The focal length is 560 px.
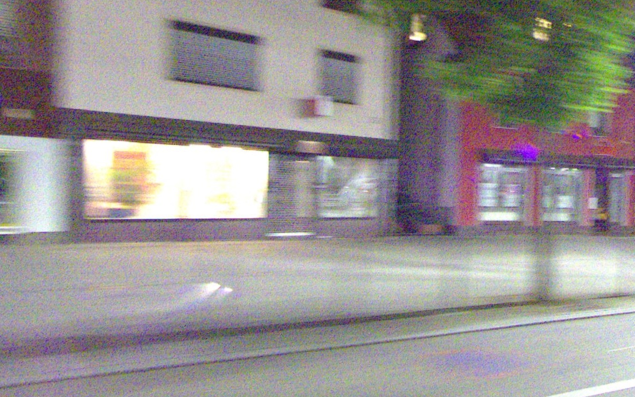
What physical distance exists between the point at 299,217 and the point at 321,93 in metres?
3.71

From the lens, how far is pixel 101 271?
34.5 ft

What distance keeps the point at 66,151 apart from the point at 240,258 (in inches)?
209

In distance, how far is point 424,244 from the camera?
16100mm

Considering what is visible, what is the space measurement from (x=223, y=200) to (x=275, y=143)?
2.14 meters

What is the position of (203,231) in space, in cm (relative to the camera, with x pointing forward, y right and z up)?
(1608, -306, -88)

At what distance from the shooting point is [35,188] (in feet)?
46.3

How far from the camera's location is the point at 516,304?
7.47 meters

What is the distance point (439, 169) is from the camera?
20923 mm

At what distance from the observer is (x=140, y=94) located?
15.1 meters

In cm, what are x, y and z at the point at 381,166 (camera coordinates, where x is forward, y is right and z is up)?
(1884, 218, 104)

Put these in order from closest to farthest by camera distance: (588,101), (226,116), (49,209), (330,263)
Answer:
(588,101) < (330,263) < (49,209) < (226,116)

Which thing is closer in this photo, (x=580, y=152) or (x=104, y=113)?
(x=104, y=113)

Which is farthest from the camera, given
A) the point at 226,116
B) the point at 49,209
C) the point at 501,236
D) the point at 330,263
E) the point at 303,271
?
the point at 501,236

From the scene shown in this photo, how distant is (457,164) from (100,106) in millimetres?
11732

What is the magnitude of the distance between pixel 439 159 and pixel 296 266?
10.9 meters

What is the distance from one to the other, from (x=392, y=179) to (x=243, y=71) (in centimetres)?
901

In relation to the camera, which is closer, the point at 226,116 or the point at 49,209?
the point at 49,209

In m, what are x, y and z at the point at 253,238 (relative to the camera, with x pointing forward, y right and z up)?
(16.17, -1.73, -1.07)

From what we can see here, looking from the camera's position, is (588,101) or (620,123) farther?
(620,123)

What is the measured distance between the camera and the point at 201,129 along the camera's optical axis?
50.0 ft

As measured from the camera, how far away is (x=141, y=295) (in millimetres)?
8352

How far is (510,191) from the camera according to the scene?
21342mm
